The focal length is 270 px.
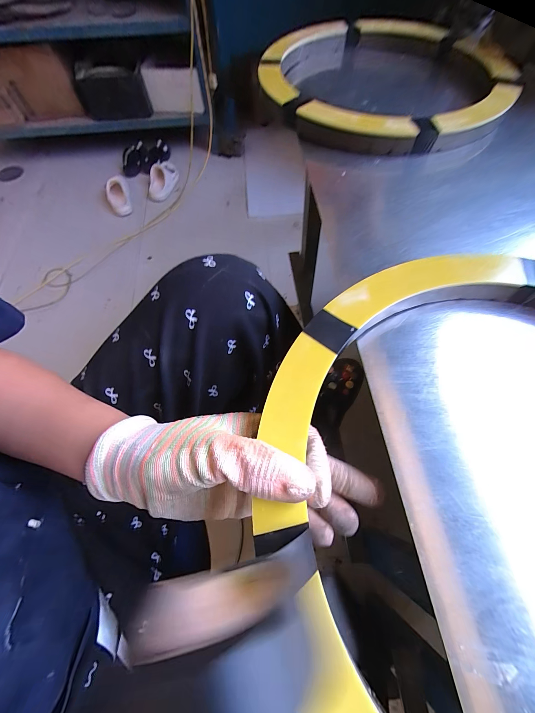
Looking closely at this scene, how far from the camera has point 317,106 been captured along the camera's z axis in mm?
340

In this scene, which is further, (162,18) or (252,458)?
(162,18)

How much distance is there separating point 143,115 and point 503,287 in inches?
68.95

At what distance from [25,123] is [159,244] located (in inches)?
37.75

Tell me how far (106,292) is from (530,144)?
1.326 m

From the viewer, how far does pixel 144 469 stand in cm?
16.2

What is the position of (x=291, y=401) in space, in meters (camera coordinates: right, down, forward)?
(0.016, 0.031, 0.178)

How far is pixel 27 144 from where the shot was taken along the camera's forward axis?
1456 millimetres

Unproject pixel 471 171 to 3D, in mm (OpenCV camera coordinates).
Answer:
(238, -214, 322)

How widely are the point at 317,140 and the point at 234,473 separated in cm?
40.3

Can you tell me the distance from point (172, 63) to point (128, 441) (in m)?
1.646

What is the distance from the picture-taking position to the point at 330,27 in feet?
1.477

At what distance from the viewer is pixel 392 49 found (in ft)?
1.504

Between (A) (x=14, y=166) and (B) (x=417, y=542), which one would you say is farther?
(A) (x=14, y=166)

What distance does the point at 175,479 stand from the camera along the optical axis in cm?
15.5

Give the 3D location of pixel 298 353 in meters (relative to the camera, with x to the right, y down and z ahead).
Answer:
(0.022, -0.001, 0.193)

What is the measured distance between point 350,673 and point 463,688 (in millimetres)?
67

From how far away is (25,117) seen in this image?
1.394 m

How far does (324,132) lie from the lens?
1.119 ft

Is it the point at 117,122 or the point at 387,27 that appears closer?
the point at 387,27

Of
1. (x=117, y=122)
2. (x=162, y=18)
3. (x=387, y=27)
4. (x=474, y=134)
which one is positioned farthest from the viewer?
(x=117, y=122)

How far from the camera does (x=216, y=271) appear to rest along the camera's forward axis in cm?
24.5

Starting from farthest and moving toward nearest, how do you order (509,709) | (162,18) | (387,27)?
1. (162,18)
2. (387,27)
3. (509,709)
